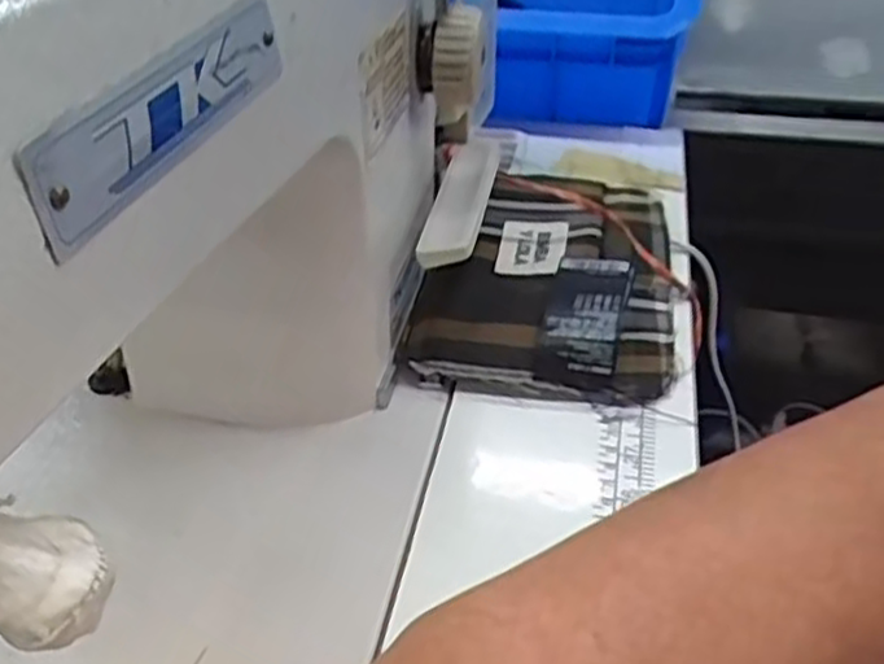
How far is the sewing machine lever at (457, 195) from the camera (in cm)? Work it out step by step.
Edge pixels: (481, 137), (437, 267)
Physical size ≈ 6.6 cm
Size in pixels = √((481 − 437)² + (267 − 137)²) = 137 px
Focal length ≈ 890 px
Depth = focal length × physical size / size in pixels = 890 × 6.6 / 137 = 42.9 cm
